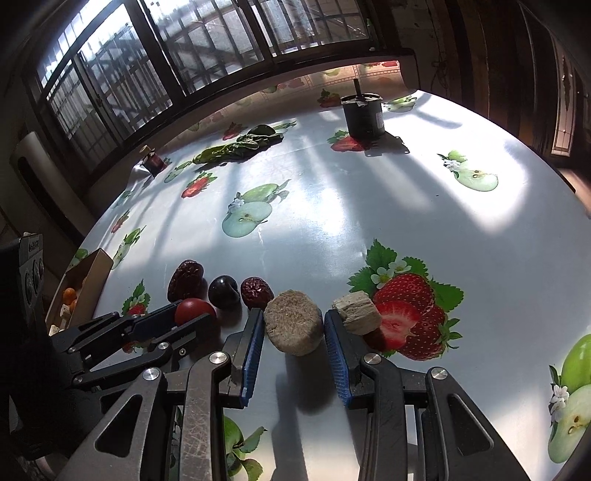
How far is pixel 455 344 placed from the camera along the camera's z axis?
0.100 meters

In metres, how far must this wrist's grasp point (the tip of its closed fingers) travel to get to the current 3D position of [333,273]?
0.050

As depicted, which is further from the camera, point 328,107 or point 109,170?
point 109,170

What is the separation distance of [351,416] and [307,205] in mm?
186

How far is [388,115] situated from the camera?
32.3 cm

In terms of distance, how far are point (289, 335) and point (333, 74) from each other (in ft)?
1.901

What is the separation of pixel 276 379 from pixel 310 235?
4.69 inches

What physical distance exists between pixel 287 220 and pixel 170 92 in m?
1.490

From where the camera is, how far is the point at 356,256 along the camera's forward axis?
16.4 cm

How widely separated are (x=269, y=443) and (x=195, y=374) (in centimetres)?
7.9

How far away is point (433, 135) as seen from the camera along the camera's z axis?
23.7 centimetres

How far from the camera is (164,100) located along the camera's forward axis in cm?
104.8

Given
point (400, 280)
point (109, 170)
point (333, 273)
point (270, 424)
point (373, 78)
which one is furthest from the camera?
point (109, 170)

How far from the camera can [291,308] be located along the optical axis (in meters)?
0.111

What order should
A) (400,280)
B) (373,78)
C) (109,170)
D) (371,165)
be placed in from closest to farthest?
(400,280) → (371,165) → (373,78) → (109,170)

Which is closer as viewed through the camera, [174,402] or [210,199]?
[174,402]

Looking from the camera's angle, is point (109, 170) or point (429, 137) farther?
point (109, 170)

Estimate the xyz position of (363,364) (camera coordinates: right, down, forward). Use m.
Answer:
(0.026, 0.039, 0.072)

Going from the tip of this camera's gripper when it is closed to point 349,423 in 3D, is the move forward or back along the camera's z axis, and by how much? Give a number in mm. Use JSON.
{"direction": "back", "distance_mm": 33}

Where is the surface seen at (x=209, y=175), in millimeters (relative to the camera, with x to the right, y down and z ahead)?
(-147, -143, 369)

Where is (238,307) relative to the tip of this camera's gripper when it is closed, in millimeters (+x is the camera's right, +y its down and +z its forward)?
(-43, 4, 41)

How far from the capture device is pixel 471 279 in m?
0.119

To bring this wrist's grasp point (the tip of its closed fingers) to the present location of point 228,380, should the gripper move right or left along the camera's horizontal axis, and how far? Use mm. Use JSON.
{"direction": "left", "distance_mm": 23}

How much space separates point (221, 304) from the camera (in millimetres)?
164

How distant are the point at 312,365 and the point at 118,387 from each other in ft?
0.371

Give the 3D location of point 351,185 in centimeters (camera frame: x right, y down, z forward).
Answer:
(6.1, -7.2, 22.1)

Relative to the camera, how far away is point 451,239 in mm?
143
